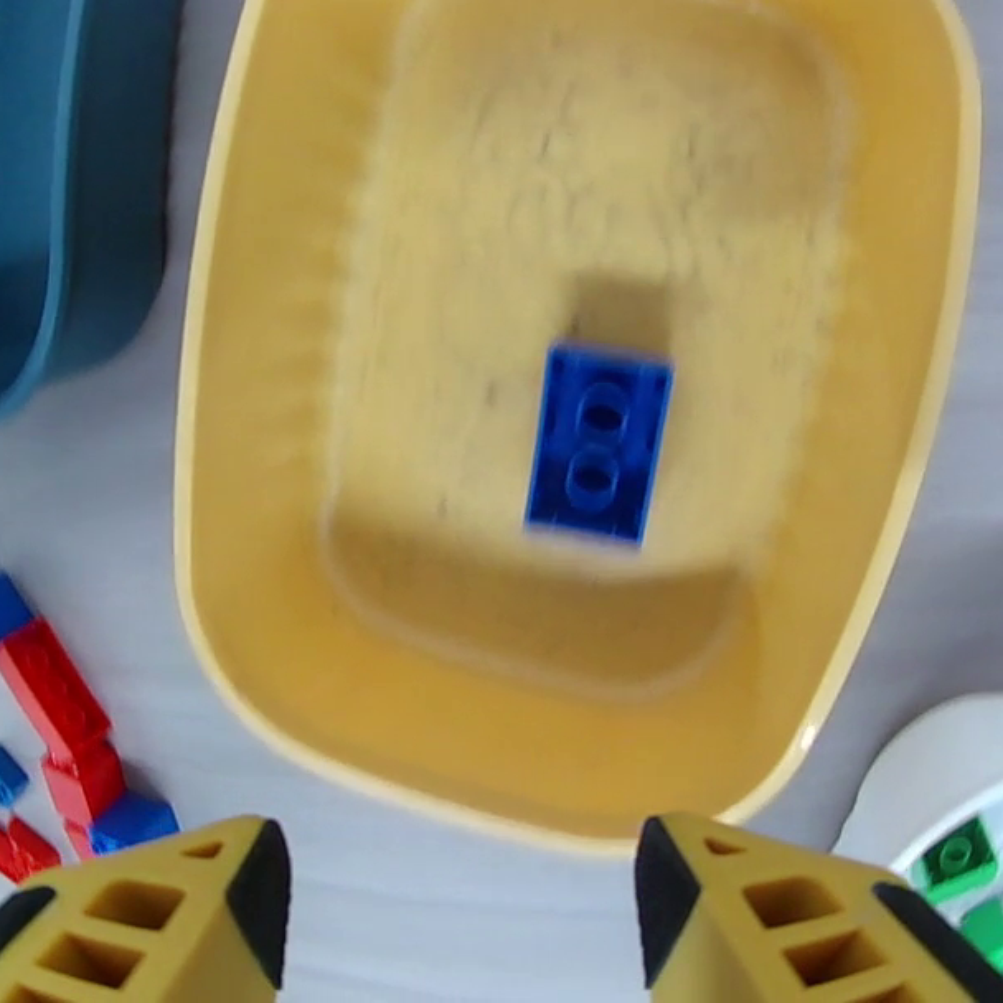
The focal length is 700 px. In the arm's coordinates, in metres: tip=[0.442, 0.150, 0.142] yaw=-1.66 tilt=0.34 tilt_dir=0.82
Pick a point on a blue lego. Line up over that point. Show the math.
Blue lego: at (599, 442)
Spot straight below the gripper: (594, 565)
Offset right in the image ≈ 0.002 m
Offset up in the image ≈ 0.041 m
Image right, in the arm's axes = (cos(yaw), sin(yaw)) = (cos(-1.66), sin(-1.66)) = (-0.089, -0.996)
Image up, in the arm's axes = (-sin(yaw), cos(yaw)) = (0.996, -0.089)
Move = offset right * image right + offset up * image up = 0.002 * (-0.089, -0.996) + 0.041 * (0.996, -0.089) = (0.041, -0.006) m
Target = tip + move = (0.442, 0.150) + (0.041, -0.006) = (0.483, 0.144) m
Length of the move = sqrt(0.041^2 + (-0.006)^2) = 0.041 m
Lined up before the move (within 0.02 m)? 0.041 >= 0.02, so no
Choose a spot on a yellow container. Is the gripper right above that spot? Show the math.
Yellow container: at (264, 497)
Spot straight below the gripper: (594, 565)
Offset right in the image ≈ -0.093 m
Offset up in the image ≈ 0.022 m
Image right, in the arm's axes = (cos(yaw), sin(yaw)) = (cos(-1.66), sin(-1.66)) = (-0.089, -0.996)
Image up, in the arm's axes = (-sin(yaw), cos(yaw)) = (0.996, -0.089)
Move = offset right * image right + offset up * image up = -0.093 * (-0.089, -0.996) + 0.022 * (0.996, -0.089) = (0.030, 0.091) m
Target = tip + move = (0.442, 0.150) + (0.030, 0.091) = (0.472, 0.241) m
Length of the move = sqrt(0.030^2 + 0.091^2) = 0.096 m
Lined up (within 0.02 m)? 0.096 >= 0.02, so no
